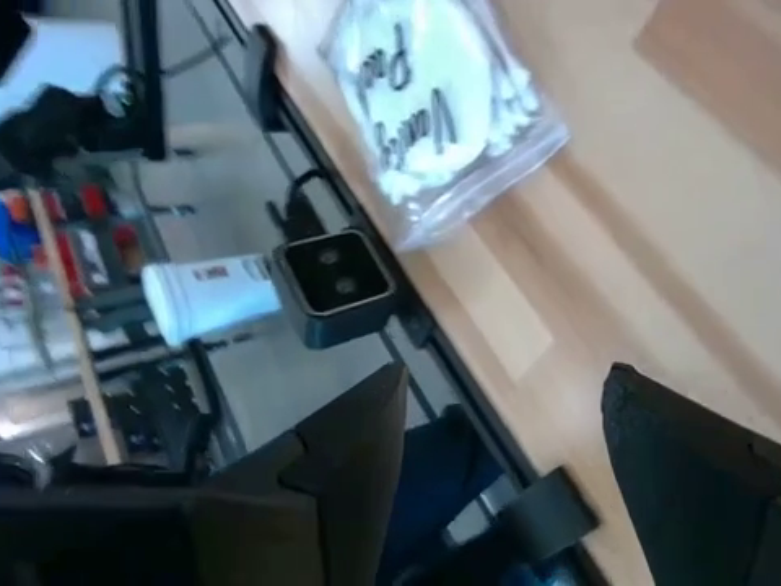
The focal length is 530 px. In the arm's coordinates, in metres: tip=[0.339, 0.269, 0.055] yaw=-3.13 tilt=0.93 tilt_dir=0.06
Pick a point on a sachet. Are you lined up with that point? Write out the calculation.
Sachet: at (430, 104)
Spot straight below the gripper: (680, 308)
Gap right in the picture ≈ -0.103 m
Gap up in the picture ≈ 0.048 m
Picture right, in the arm's axes = (cos(yaw), sin(yaw)) = (cos(-3.13), sin(-3.13)) = (-1.000, -0.012)
Picture up, in the arm's axes = (-sin(yaw), cos(yaw)) = (0.012, -1.000)
Move = gap right · picture right + gap up · picture up = -0.103 · (-1.000, -0.012) + 0.048 · (0.012, -1.000) = (0.104, -0.047) m
Target = tip + move = (0.339, 0.269) + (0.104, -0.047) = (0.443, 0.222) m
Distance to move = √(0.104² + (-0.047)²) = 0.114 m
Lined up (within 0.02 m)? 0.114 ≥ 0.02, so no
